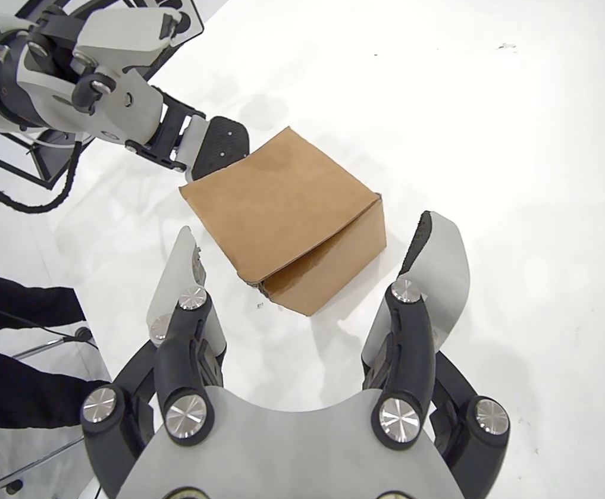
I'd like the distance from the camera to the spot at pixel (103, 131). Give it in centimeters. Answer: 17.9 cm
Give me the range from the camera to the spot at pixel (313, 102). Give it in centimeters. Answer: 27.3 cm
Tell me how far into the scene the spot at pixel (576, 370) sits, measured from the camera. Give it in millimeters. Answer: 154 mm
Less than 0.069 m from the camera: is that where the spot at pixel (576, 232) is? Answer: no
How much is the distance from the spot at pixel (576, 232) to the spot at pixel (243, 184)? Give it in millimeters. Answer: 213 mm
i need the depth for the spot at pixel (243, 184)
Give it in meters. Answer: 0.154 m
